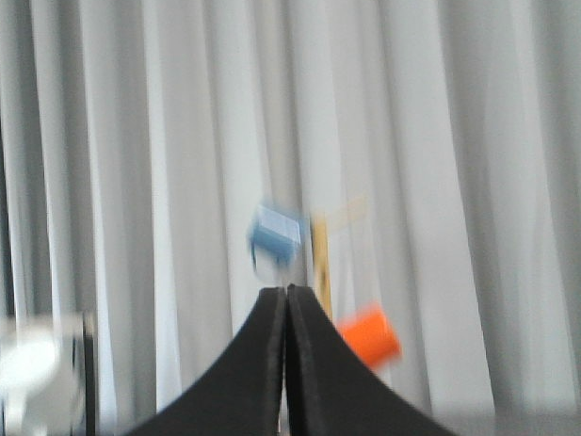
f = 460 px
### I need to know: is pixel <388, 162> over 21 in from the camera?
Yes

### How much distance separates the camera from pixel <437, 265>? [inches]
29.3 in

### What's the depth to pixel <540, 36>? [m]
0.725 m

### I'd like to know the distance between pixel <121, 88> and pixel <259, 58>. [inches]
10.2 in

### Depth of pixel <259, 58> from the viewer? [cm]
80.0 cm

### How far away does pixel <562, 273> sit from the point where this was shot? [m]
0.740 m

